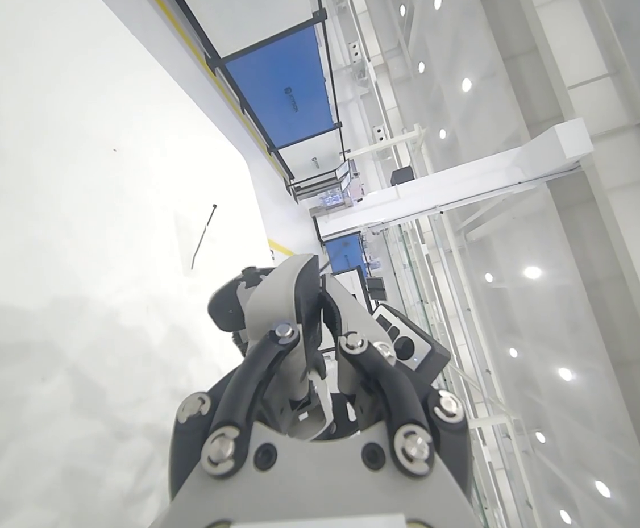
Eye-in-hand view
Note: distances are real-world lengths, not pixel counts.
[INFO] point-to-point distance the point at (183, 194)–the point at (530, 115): 3.78 m.
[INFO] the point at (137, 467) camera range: 0.21 m.
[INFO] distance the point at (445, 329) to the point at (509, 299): 1.52 m.
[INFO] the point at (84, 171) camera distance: 0.24 m.
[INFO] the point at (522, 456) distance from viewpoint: 3.94 m.
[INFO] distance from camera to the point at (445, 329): 4.97 m.
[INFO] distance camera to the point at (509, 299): 3.70 m.
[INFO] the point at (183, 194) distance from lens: 0.39 m.
